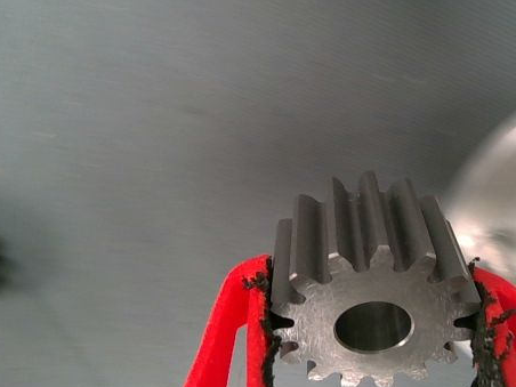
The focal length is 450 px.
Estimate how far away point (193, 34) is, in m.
0.123
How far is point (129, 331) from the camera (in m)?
0.182
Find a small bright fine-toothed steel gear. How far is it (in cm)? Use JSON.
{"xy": [372, 282], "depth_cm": 7.9}
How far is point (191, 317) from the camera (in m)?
0.178
